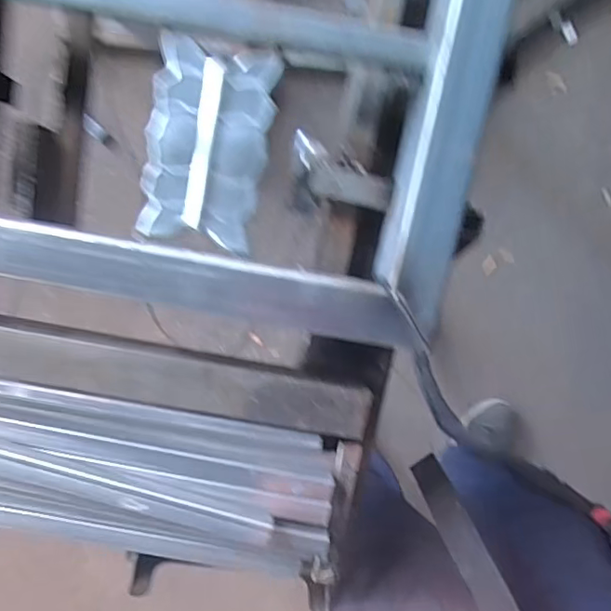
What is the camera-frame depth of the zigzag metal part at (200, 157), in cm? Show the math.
Opposite edges: (192, 37), (157, 239)
Physical size across the view ≈ 14.2 cm
Size in pixels = √((192 - 157)² + (239 - 37)²) = 205 px
Focal length ≈ 560 px
Depth = focal length · physical size / size in pixels = 560 · 14.2 / 205 = 38.8 cm
